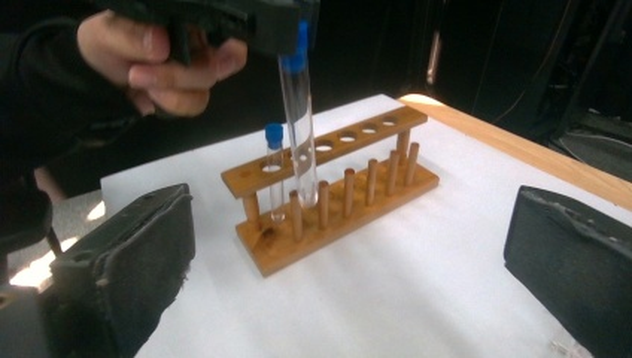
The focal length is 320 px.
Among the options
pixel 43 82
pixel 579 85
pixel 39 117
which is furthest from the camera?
pixel 579 85

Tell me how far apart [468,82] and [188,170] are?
1382 millimetres

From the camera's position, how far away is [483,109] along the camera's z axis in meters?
1.472

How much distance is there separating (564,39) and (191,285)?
1537 millimetres

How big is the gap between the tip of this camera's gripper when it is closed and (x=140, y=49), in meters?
0.148

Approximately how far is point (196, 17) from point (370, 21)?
4.552 feet

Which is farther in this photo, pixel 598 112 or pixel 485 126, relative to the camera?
pixel 598 112

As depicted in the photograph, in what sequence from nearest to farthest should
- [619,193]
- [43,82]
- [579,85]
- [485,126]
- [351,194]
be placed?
[43,82] < [351,194] < [619,193] < [485,126] < [579,85]

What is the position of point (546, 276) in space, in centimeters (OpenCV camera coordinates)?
(5.3, 2.2, 7.3)

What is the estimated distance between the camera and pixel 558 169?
453 mm

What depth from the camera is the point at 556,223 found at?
0.230ft

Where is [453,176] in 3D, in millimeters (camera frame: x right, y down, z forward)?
(180, -4, 417)

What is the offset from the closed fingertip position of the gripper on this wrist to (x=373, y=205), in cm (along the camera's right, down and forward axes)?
(5.6, 2.0, 24.5)

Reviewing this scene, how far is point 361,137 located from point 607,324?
0.284 meters

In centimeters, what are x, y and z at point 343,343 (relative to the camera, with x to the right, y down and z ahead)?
(2.3, 12.8, 25.2)

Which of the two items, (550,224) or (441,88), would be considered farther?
(441,88)

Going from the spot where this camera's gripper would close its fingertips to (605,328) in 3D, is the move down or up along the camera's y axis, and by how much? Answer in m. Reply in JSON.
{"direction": "down", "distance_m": 0.020}

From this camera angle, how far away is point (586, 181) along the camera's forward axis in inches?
16.85

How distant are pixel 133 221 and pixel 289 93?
114mm

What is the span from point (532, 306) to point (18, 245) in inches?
18.56

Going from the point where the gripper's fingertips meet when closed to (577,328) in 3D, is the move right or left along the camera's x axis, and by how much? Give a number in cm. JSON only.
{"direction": "right", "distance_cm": 4.6}

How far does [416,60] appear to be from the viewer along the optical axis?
1.520 m

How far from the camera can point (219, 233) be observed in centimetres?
35.3

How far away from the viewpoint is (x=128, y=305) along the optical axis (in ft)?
0.202

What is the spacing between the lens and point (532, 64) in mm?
1279

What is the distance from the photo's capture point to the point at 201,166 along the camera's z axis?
0.460 meters

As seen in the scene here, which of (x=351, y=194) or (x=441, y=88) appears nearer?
(x=351, y=194)
